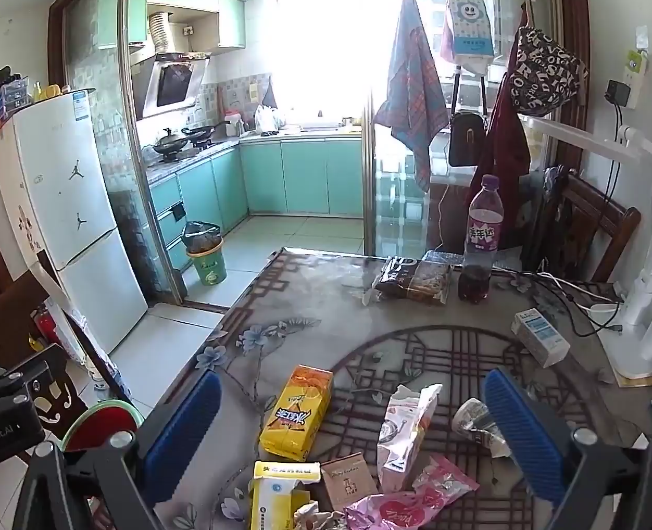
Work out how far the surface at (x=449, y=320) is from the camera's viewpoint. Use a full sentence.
The surface at (x=449, y=320) sits 55.5 cm from the camera.

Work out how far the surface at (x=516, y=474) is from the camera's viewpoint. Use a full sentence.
The surface at (x=516, y=474) sits 28.6 cm from the camera.

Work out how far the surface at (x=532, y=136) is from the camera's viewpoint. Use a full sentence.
The surface at (x=532, y=136) sits 91.6 cm from the camera.

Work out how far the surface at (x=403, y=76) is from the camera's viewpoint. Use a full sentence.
The surface at (x=403, y=76) sits 89.2 cm from the camera.

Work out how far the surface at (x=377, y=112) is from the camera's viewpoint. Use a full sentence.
The surface at (x=377, y=112) sits 102.4 cm from the camera.

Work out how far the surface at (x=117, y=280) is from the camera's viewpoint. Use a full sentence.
The surface at (x=117, y=280) sits 162.8 cm from the camera.

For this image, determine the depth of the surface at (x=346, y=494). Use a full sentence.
The surface at (x=346, y=494) lies at roughly 28.9 cm from the camera.

